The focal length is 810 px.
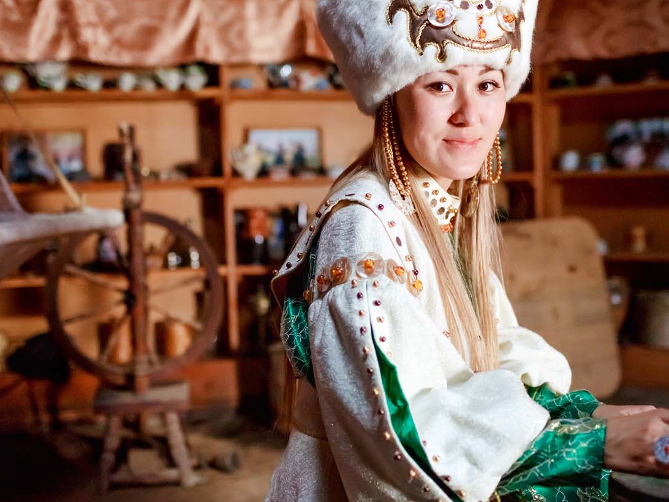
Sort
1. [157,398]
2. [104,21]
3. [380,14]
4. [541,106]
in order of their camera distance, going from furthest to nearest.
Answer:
[541,106] → [104,21] → [157,398] → [380,14]

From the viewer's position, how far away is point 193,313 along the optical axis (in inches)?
186

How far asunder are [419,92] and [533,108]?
11.9 ft

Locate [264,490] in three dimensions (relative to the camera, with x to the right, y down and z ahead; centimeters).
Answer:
(-28, 95, 322)

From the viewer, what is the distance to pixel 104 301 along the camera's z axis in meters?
4.57

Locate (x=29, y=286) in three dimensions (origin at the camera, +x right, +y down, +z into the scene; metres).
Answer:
(-1.69, 0.20, 4.52)

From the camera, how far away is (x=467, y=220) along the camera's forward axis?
1.41 meters

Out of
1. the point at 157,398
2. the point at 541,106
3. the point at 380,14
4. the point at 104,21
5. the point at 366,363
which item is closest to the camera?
the point at 366,363

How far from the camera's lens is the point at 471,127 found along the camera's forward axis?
1172 mm

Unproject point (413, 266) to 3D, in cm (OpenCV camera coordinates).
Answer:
(11, 2, 114)

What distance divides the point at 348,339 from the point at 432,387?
12 cm

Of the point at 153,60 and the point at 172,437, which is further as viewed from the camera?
the point at 153,60

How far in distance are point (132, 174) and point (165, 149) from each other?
121 centimetres

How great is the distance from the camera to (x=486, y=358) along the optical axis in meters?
1.27

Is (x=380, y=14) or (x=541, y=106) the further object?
(x=541, y=106)

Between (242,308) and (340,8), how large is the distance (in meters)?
3.70

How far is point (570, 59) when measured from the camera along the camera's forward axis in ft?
15.8

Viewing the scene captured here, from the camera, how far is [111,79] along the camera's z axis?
4.41 metres

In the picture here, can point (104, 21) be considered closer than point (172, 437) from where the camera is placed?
No

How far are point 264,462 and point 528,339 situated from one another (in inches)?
93.9

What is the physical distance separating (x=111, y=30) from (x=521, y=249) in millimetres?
2304

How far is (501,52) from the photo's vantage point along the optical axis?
3.84ft

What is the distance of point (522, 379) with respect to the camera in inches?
52.9
